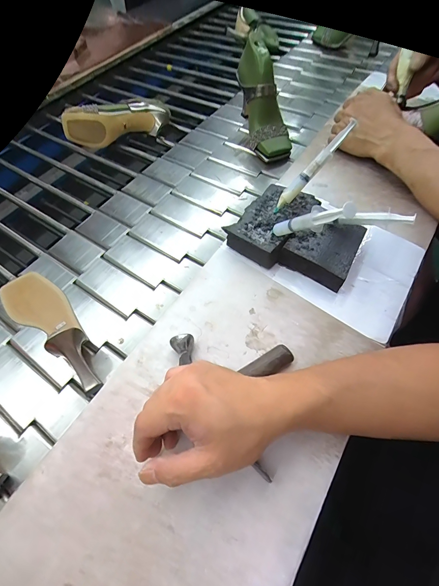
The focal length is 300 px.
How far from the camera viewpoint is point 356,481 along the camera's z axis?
0.427 m

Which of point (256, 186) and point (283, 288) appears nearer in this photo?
point (283, 288)

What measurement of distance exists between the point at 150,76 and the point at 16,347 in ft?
3.224

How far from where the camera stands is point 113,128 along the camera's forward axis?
26.79 inches

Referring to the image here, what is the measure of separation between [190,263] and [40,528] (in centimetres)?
36.7

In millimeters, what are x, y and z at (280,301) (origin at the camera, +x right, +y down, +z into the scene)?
(79, 11, 389)

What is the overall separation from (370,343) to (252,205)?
0.796 feet

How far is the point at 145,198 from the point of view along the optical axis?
0.601 metres

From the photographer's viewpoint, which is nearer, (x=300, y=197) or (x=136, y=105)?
(x=300, y=197)

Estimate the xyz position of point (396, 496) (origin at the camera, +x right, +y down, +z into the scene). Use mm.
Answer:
(241, 276, 408)

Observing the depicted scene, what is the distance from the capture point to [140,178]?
0.625 m

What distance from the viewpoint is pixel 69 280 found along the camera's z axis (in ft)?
1.628

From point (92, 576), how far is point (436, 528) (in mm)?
407

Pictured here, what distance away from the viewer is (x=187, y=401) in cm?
23.7

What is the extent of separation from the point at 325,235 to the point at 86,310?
36.8 centimetres

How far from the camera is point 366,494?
1.369ft

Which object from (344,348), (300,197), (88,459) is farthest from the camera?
(300,197)

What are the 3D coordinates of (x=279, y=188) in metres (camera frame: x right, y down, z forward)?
(0.091, -0.157, 0.454)

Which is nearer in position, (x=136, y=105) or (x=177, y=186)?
(x=177, y=186)

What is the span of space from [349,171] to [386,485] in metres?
0.489

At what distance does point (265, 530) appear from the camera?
26.9cm

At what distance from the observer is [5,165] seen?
714 millimetres

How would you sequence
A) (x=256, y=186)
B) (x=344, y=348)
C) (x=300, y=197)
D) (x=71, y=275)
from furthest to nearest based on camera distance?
(x=256, y=186) → (x=71, y=275) → (x=300, y=197) → (x=344, y=348)
